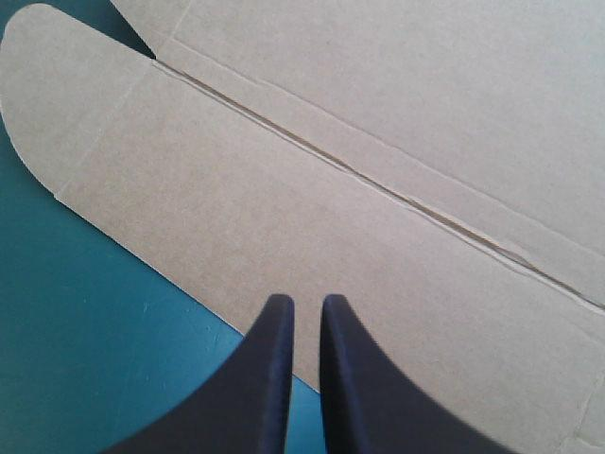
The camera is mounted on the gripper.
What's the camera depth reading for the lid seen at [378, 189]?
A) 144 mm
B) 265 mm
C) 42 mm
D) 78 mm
B
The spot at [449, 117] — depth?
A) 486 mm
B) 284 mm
B
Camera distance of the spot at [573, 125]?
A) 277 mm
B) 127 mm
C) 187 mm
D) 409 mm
A
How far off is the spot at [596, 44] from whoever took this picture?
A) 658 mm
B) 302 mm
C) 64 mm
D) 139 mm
B
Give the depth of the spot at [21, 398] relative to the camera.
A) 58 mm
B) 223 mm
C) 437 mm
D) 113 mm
B
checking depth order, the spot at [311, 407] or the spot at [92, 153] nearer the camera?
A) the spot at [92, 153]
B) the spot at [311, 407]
B
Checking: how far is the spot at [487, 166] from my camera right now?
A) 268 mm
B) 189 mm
A
